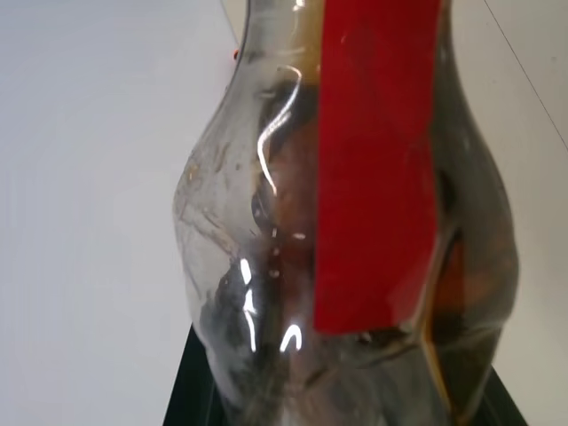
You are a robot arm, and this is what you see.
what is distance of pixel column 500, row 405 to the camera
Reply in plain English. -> I'd say 7.4 cm.
